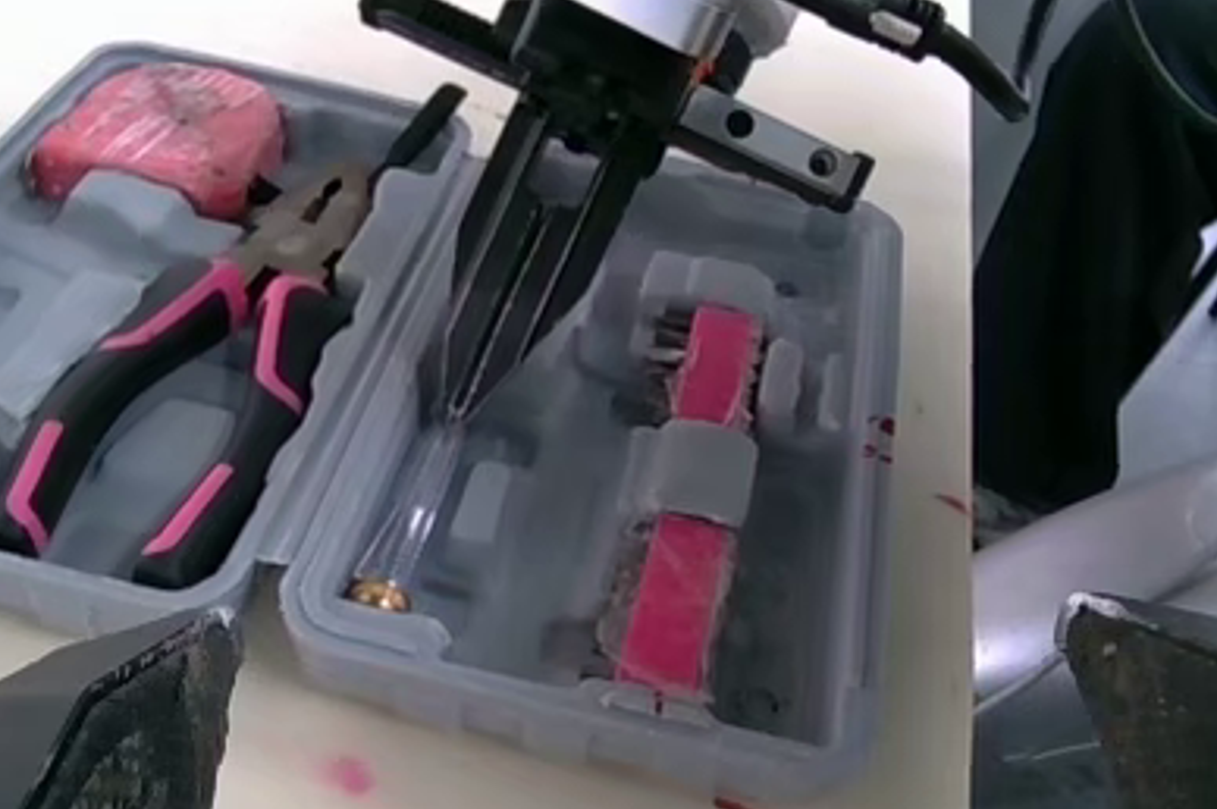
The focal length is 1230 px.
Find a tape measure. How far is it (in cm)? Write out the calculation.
Pixel: (155, 120)
Endpoints: (54, 122), (281, 150)
Size in pixels = √((281 − 54)² + (150 − 122)²) = 229 px
Real size ≈ 6.2 cm
Distance = focal length × real size ÷ size in pixels = 1230 × 6.2 ÷ 229 = 33.3 cm
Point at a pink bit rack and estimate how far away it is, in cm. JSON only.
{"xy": [675, 603], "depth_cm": 25.2}
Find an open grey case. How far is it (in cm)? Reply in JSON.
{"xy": [572, 707], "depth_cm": 22.9}
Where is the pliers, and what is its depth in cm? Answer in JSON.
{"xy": [268, 399], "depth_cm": 27.5}
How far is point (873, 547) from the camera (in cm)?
27.1
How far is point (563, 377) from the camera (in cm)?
30.5
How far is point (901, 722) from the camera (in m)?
0.260
